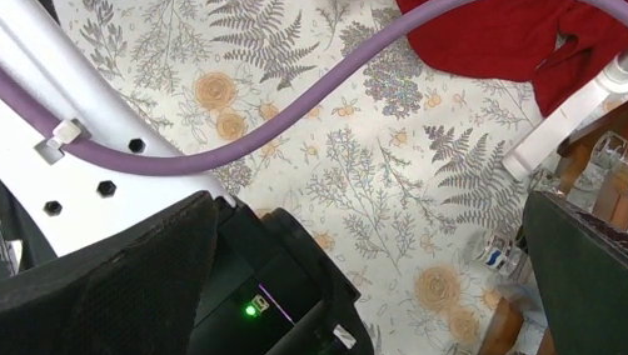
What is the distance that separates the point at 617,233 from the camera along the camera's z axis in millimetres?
104

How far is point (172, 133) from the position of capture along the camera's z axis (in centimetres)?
53.2

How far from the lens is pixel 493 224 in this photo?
21.10 inches

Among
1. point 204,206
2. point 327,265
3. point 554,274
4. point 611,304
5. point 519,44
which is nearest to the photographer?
point 611,304

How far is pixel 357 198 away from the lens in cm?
53.1

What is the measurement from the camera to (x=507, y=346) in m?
0.479

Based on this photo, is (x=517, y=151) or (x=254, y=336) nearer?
(x=254, y=336)

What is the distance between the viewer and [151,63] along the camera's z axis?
0.548 meters

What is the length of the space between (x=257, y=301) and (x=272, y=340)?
0.060ft

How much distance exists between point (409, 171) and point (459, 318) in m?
0.148

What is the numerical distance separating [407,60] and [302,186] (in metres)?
0.181

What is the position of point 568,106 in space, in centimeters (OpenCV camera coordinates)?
(27.5, -7.6, 55.4)

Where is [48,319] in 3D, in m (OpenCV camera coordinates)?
(-0.035, 0.019, 0.078)

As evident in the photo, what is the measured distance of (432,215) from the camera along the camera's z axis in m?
0.533

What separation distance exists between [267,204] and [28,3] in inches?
13.73

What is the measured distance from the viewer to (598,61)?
0.563 metres

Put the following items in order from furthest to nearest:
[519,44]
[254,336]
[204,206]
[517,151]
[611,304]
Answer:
1. [519,44]
2. [517,151]
3. [254,336]
4. [204,206]
5. [611,304]

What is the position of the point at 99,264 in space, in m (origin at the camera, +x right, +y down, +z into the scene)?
(-0.036, 0.014, 0.097)

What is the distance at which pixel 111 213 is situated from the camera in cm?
20.3

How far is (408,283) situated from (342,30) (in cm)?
27.2

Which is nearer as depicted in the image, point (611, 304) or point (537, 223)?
point (611, 304)

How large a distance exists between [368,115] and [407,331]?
8.43 inches

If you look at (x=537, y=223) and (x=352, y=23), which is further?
(x=352, y=23)
